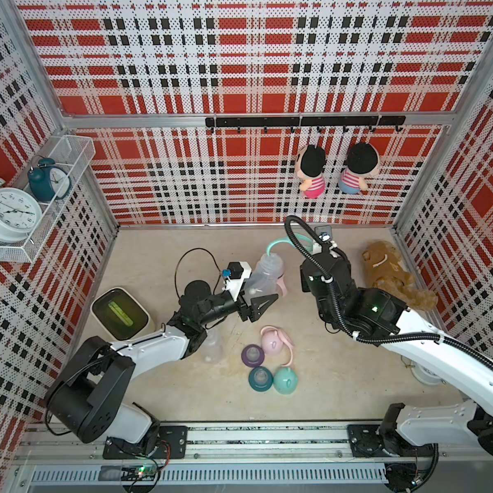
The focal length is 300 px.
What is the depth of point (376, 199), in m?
1.20
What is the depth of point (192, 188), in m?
1.15
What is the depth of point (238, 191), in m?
1.17
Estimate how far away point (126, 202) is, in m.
1.19
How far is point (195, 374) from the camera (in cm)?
86.3
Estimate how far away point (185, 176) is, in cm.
110.8
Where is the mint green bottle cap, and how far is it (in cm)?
(284, 380), 81.0 cm
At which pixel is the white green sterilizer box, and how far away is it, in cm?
(122, 317), 91.8 cm
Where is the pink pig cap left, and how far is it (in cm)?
(271, 342), 87.4 cm
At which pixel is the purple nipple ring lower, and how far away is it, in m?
(252, 355), 0.879 m
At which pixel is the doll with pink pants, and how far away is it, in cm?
(311, 159), 95.2 cm
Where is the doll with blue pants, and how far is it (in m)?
(362, 158), 0.939 m
